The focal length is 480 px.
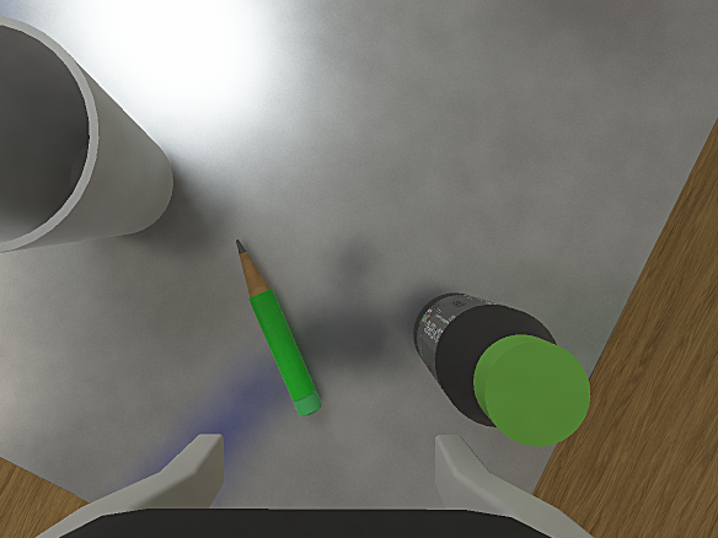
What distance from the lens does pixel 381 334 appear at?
0.821ft

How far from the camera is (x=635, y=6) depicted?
0.25 metres

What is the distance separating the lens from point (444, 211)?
0.819 ft

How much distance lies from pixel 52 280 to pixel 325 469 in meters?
0.17

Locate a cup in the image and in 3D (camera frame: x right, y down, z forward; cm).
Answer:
(42,146), at (-14.9, -5.7, 22.0)

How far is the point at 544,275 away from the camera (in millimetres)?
251

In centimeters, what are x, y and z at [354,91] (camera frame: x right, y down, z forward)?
(-0.2, -9.2, 24.8)

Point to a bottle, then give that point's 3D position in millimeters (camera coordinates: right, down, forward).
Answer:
(502, 369), at (41, 29, 139)

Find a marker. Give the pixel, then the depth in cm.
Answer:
(279, 338), 23.7 cm

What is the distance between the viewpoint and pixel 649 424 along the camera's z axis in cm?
110.6

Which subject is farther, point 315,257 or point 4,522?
point 4,522

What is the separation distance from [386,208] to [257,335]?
9.5 centimetres

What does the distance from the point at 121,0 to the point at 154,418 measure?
220 millimetres

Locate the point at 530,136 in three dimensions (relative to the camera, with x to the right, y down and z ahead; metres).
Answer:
(0.089, -0.068, 0.250)

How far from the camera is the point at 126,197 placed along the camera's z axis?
0.620 feet

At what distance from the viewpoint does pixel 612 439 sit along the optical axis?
1106 millimetres

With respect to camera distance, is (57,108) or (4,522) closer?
(57,108)

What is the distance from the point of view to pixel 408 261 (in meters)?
0.25

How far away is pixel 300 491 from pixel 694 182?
119.7cm

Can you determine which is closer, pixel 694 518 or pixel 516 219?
pixel 516 219
